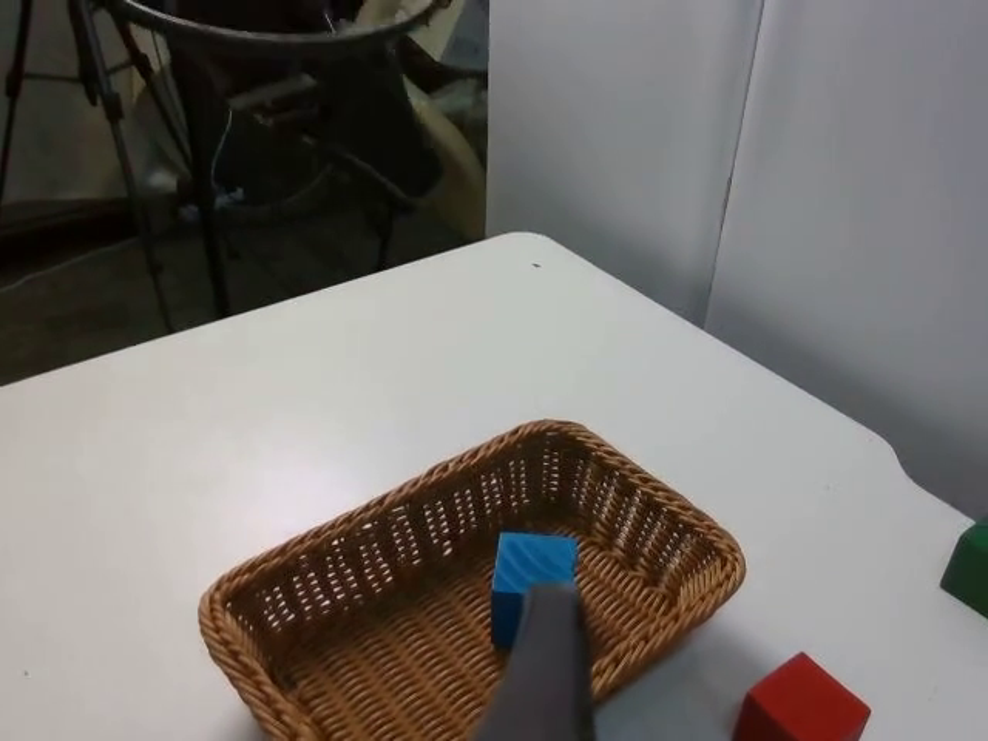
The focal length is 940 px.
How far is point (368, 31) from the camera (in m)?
0.384
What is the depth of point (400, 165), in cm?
42.8
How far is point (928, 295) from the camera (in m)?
0.765
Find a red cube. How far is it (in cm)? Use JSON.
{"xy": [797, 703], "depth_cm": 51.6}
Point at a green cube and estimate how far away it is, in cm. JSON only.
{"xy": [965, 578], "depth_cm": 63.9}
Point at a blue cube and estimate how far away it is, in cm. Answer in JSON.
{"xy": [530, 559], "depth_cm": 57.5}
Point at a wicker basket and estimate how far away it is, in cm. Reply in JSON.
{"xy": [348, 633], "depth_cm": 59.6}
